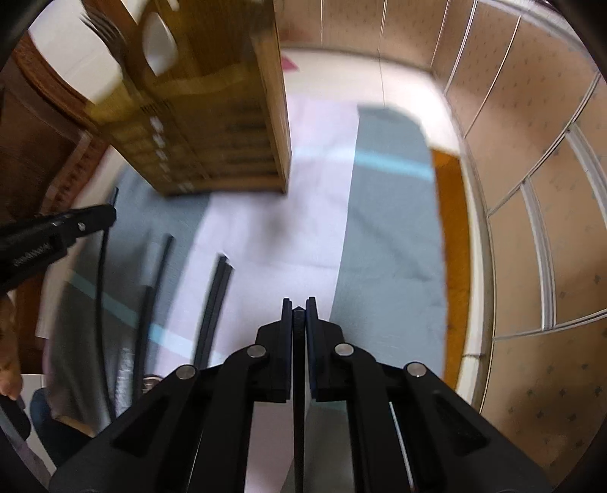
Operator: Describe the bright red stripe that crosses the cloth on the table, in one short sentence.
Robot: The stripe crossing the cloth is light blue, not red.
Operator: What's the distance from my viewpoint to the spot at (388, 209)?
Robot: 18.7 cm
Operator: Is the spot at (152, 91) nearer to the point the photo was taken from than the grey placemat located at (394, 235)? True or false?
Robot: true
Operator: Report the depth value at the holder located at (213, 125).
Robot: 13.5 cm
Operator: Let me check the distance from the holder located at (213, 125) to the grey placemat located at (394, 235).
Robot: 15.9 cm
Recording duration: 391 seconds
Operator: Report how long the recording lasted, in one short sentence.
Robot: The recording lasted 391 seconds.
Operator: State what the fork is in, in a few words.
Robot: in the wooden holder
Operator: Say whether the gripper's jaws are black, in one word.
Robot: Yes
